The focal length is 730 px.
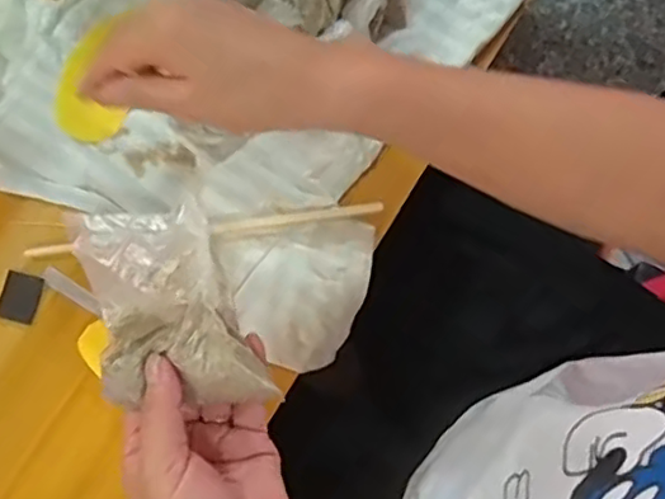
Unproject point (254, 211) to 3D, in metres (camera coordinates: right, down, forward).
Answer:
(-0.051, -0.025, 0.473)

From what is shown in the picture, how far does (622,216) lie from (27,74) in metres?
0.38

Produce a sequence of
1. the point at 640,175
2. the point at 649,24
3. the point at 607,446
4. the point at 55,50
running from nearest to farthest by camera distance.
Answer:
the point at 607,446 → the point at 640,175 → the point at 55,50 → the point at 649,24

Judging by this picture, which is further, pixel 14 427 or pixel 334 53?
pixel 14 427

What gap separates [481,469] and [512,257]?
0.17 meters

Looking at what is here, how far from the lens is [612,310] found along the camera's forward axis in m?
0.51

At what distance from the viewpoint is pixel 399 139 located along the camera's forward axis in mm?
379

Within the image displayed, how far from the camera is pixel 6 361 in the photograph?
44.6 cm

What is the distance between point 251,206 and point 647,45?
845 mm

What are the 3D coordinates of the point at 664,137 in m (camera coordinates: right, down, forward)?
(0.162, -0.054, 0.367)

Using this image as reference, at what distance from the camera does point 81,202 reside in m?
0.47

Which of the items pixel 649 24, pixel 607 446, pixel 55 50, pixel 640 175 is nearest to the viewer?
pixel 607 446

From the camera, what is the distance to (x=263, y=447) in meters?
0.38

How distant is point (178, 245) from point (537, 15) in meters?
0.89

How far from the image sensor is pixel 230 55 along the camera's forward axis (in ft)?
1.18

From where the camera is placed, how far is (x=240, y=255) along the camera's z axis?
466mm

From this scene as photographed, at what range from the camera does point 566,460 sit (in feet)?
1.04

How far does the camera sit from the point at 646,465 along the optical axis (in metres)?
0.27

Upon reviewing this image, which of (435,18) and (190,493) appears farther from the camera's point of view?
(435,18)

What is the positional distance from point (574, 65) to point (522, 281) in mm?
665

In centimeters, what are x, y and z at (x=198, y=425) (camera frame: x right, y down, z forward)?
(-7.0, 9.2, 37.5)

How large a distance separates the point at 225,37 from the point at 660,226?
9.24 inches
